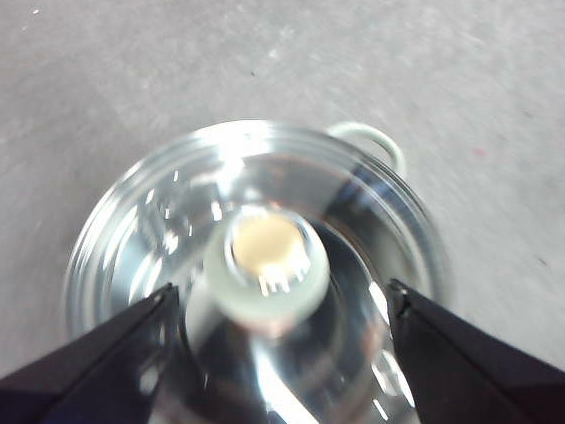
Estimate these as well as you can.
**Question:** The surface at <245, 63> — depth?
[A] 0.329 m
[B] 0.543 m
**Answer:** B

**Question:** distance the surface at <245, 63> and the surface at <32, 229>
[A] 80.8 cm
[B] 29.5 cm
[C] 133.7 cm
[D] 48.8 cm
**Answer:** B

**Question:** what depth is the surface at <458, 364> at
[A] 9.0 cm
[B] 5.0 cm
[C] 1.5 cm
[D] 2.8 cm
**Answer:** A

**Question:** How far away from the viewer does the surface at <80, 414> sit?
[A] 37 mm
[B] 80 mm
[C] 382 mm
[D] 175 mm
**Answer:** B

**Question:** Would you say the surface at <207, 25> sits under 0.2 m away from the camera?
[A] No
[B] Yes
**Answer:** A

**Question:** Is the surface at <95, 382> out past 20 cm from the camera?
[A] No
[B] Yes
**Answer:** A

